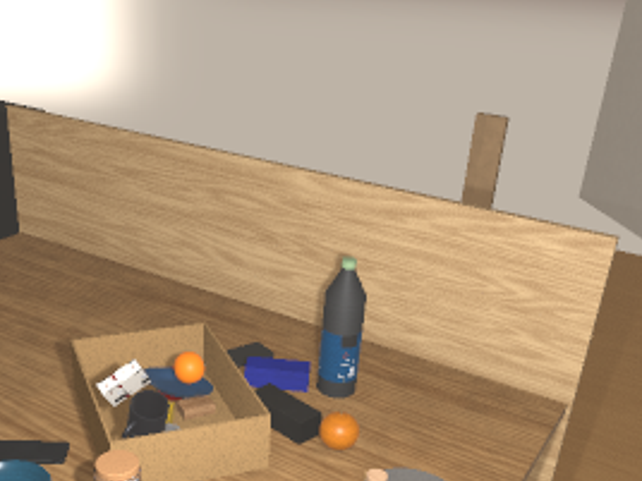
What's the depth to the bottle near (341, 333) in meters? about 1.71 m
Which of the phone near (32, 451) and the spot at pixel (192, 250) is at the front, depth-wise? the phone near (32, 451)
the depth at the spot at pixel (147, 415) in meters? about 1.50 m
Need the farther of the spot at pixel (5, 470) and the spot at pixel (176, 312) from the camera. the spot at pixel (176, 312)
For this image, determine the depth of the spot at pixel (180, 161). (Unit: meters) about 2.17 m
Which is at a greater distance from the camera, the spot at pixel (219, 436) or the spot at pixel (360, 297)? the spot at pixel (360, 297)
How far would I have to move to get from the phone near (32, 451) to the spot at pixel (360, 297) in a straight line in meters? about 0.73 m
